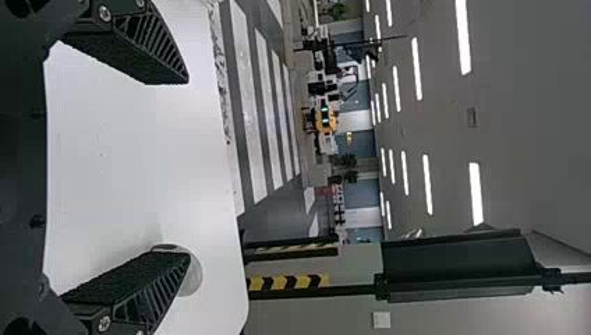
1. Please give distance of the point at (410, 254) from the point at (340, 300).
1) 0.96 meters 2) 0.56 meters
1
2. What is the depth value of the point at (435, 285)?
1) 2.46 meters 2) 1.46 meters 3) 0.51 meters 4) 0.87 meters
2
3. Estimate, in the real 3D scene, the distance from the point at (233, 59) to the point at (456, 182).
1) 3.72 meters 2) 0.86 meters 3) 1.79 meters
1
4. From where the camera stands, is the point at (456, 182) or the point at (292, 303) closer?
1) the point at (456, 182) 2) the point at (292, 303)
2
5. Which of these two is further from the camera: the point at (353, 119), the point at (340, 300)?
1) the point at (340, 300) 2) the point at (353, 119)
2
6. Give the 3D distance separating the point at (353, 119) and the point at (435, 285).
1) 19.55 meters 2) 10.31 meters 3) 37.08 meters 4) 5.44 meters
2
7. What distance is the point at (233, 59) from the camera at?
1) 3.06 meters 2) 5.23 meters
1
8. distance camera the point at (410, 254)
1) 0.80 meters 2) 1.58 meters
2
